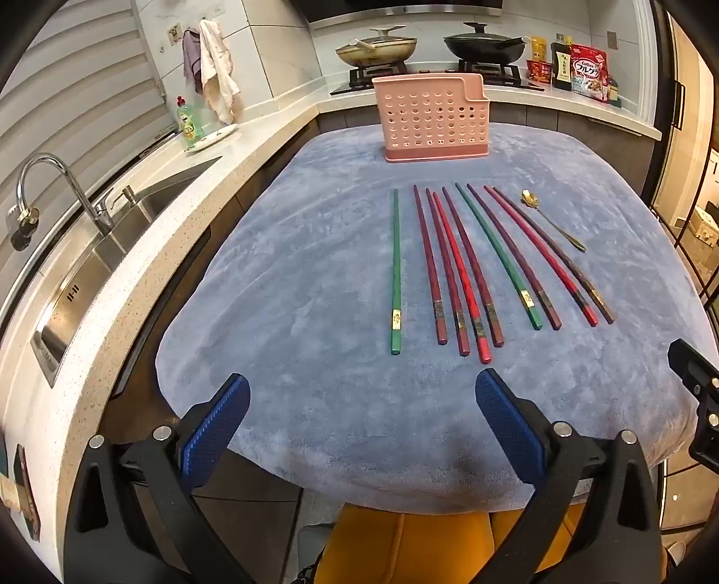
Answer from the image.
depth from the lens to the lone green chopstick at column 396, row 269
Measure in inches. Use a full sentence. The z-distance from the camera to the lone green chopstick at column 396, row 269 is 10.5 inches.
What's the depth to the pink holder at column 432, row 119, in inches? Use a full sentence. In this image, the depth of the pink holder at column 432, row 119 is roughly 14.3 inches.
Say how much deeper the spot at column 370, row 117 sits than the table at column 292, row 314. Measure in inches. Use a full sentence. The depth offset of the spot at column 370, row 117 relative to the table at column 292, row 314 is 19.8 inches.
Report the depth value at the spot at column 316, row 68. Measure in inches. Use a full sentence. The picture puts the spot at column 316, row 68 at a depth of 40.0 inches.
